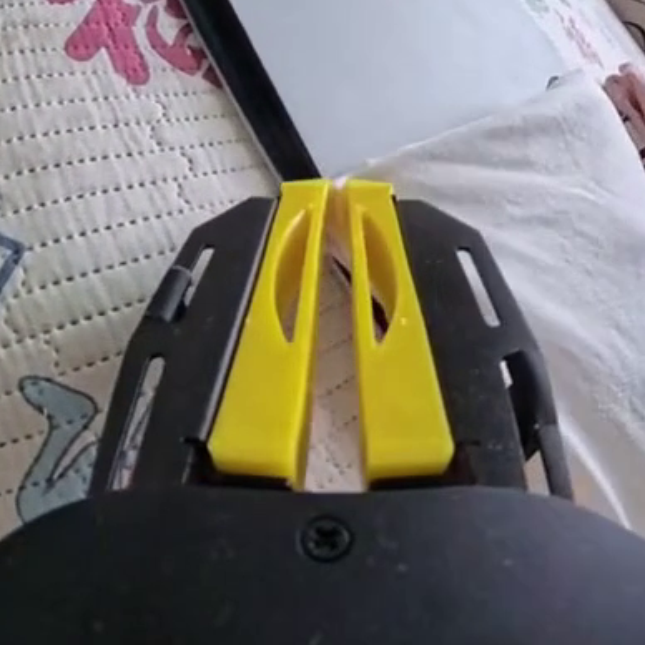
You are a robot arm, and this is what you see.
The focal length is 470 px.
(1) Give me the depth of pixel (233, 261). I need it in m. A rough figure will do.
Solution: 0.10 metres.
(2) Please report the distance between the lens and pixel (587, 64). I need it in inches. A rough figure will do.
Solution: 22 inches.
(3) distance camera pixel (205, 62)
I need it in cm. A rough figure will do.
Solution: 20 centimetres.
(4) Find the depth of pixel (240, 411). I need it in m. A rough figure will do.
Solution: 0.08 metres.
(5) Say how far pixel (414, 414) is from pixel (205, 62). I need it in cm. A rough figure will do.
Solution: 20 centimetres.
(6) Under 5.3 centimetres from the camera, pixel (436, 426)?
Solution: No.
